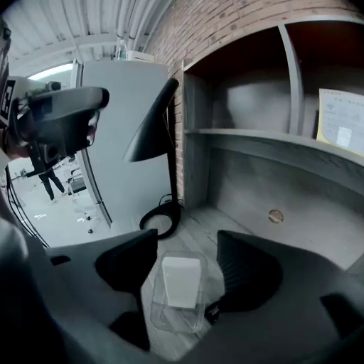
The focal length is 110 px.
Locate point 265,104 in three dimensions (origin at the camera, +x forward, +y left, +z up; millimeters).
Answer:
(206, -231, 215)

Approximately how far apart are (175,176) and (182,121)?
600 mm

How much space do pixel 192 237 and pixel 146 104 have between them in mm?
707

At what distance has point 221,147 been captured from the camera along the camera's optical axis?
0.38 metres

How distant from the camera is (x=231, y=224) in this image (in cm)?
39.5

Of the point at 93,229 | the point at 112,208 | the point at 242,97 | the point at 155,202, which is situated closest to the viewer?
the point at 242,97

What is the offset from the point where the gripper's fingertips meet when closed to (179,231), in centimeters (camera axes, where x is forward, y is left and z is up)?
(26.8, 0.6, -13.3)

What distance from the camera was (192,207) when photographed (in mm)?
503

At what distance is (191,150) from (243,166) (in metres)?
0.20

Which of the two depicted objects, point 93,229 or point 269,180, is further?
point 93,229

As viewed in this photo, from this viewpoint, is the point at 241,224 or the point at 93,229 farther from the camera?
the point at 93,229

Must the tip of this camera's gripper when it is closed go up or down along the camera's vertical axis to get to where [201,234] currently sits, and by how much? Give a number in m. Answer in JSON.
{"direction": "down", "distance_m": 0.141}

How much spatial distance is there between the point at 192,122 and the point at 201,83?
0.16 metres

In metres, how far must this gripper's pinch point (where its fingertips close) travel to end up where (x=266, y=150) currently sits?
0.30

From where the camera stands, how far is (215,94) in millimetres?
335

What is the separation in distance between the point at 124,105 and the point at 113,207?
63.6 cm

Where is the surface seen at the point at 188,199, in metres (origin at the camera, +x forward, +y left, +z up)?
(0.475, -0.030, -0.082)

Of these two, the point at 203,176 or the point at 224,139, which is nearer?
the point at 224,139

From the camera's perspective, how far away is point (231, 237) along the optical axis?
73mm

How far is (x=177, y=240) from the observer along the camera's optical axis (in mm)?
338

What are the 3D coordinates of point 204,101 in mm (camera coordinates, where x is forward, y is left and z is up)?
(340, -86, 306)

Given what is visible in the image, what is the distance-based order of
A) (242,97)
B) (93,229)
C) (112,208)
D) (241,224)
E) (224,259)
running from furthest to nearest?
(93,229)
(112,208)
(241,224)
(242,97)
(224,259)

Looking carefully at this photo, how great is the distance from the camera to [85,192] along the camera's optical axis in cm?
114.2

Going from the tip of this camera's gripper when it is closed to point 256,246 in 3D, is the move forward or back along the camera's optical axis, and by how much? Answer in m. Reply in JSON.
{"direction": "back", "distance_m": 0.057}

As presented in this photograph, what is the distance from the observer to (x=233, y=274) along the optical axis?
64 millimetres

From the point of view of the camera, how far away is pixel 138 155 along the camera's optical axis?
236 mm

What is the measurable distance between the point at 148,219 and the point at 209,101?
0.54m
